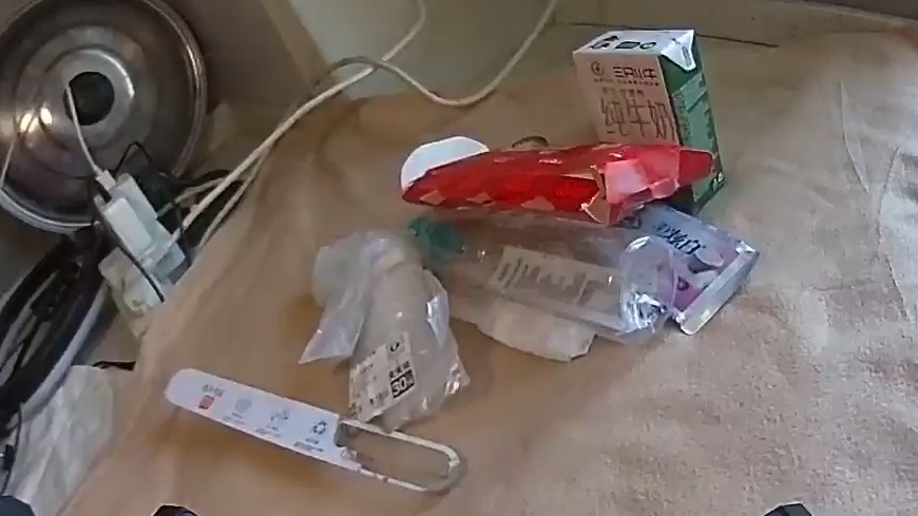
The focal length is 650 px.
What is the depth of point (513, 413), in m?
0.320
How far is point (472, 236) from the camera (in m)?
0.413
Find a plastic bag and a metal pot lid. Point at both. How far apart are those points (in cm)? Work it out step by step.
Plastic bag: at (386, 308), depth ≈ 36.4 cm
Metal pot lid: at (99, 41), depth ≈ 58.7 cm
Offset across the image ≈ 48.6 cm
Depth offset = 58.7 - 36.4 = 22.3 cm
Total distance = sqrt(offset across the image^2 + depth offset^2) = sqrt(48.6^2 + 22.3^2) = 53.5 cm
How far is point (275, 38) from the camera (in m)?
0.574
